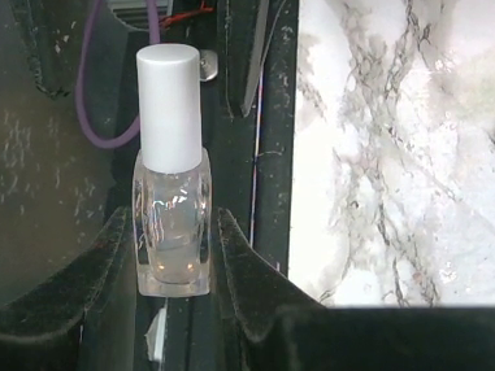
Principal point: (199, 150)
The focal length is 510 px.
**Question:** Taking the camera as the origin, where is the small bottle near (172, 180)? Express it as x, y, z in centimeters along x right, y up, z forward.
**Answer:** (-0.7, -0.8, 13.1)

